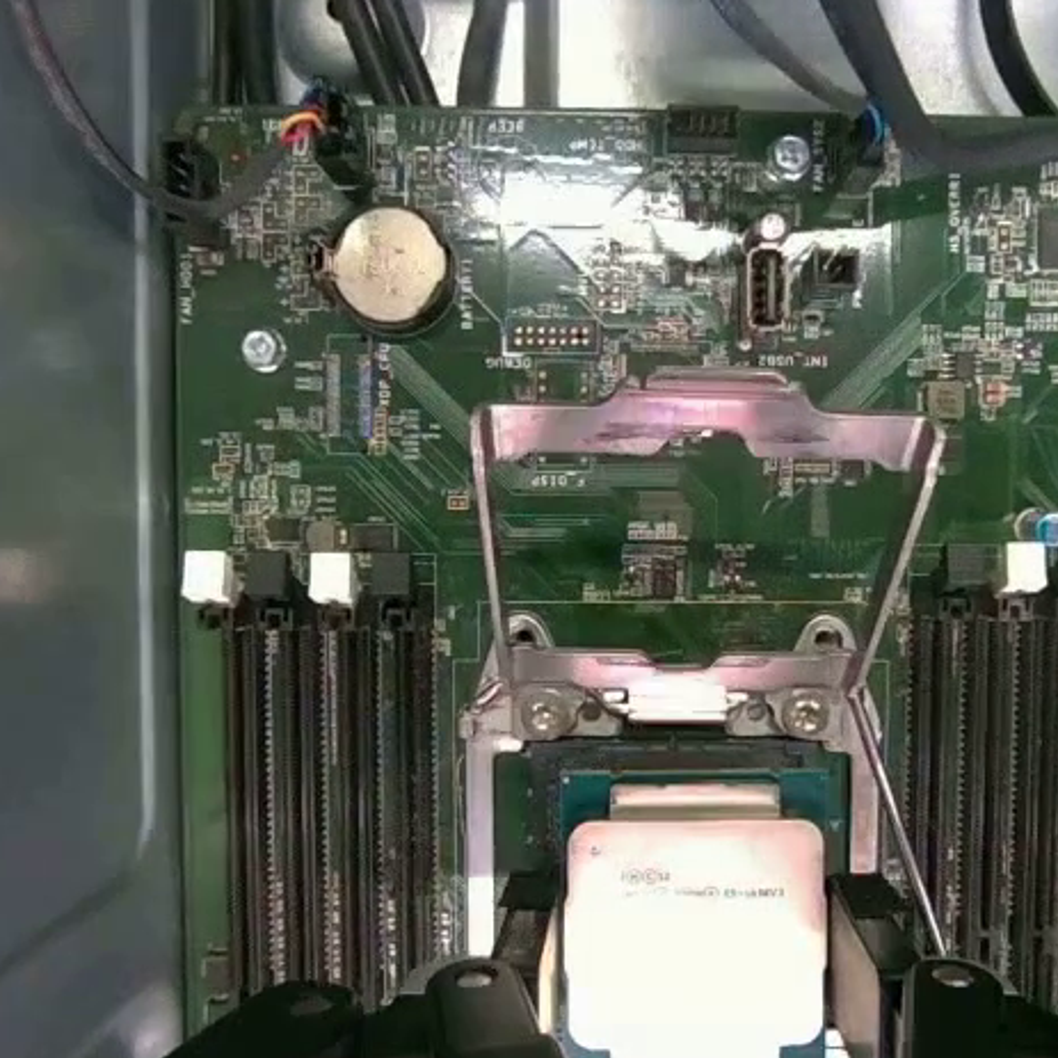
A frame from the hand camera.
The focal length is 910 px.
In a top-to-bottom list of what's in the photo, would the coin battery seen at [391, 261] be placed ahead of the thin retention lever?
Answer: yes
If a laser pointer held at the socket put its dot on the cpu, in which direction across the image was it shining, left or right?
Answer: right
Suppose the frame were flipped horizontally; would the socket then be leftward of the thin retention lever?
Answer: no
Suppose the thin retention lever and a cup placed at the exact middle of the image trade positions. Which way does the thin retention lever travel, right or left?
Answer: left
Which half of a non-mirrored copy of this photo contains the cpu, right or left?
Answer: right
